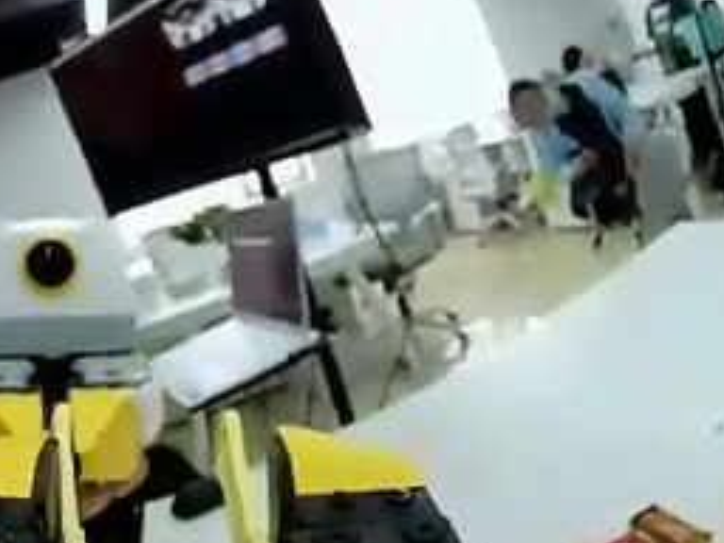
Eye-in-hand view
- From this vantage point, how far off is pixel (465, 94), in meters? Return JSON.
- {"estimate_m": 5.45}
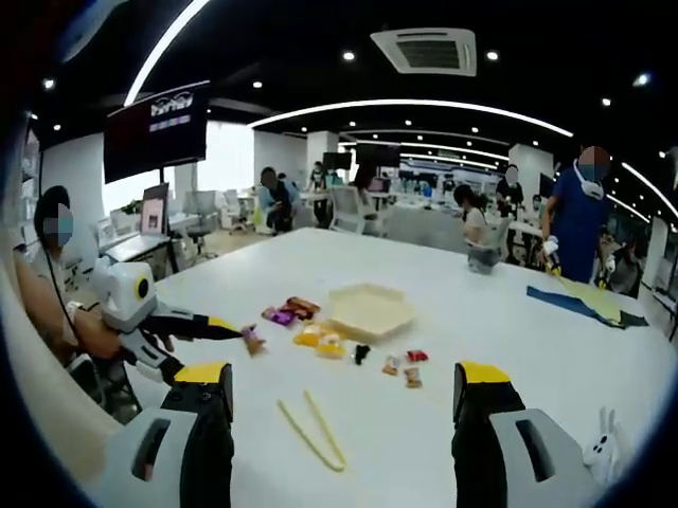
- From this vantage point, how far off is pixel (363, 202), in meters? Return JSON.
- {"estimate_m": 2.11}
